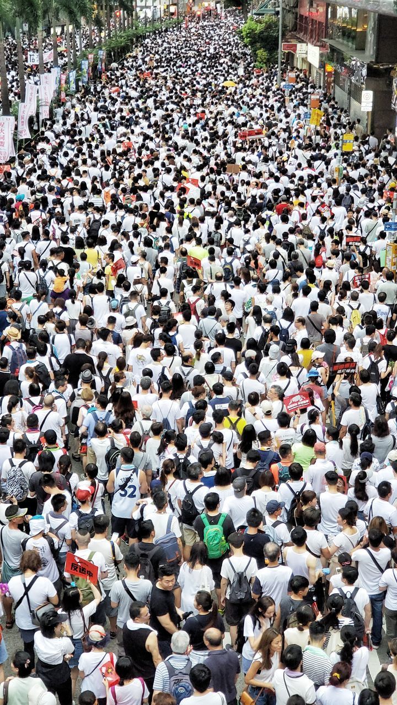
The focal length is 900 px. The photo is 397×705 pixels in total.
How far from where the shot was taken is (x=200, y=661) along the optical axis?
5.23m

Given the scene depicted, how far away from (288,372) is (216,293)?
9.45 ft

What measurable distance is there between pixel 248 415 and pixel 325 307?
2.78 metres

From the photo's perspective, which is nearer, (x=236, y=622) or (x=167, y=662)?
(x=167, y=662)

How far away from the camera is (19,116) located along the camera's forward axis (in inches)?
832

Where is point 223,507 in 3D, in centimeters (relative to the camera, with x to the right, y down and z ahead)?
(18, 114, 662)

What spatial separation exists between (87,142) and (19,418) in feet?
47.5

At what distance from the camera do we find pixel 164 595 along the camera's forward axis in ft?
18.9

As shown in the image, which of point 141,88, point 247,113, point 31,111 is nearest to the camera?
point 31,111

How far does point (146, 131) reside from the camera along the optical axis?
24578mm

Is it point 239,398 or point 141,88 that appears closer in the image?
point 239,398

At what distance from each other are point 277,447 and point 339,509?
1.32m

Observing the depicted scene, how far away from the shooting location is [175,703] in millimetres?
4656

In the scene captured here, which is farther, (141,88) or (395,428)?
(141,88)

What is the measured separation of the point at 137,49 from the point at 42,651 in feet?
197

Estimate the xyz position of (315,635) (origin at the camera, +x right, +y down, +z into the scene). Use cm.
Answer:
(67, 163, 518)

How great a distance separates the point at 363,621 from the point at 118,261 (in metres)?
7.17

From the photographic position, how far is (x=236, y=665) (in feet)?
16.9

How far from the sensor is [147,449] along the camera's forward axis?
752 cm

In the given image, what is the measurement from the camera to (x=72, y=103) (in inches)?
1210

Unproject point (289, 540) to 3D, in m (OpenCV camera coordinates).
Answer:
(0.64, 1.32, 6.36)

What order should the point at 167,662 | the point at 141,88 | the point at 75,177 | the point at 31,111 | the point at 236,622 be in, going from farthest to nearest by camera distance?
the point at 141,88, the point at 31,111, the point at 75,177, the point at 236,622, the point at 167,662

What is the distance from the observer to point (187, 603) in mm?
5992
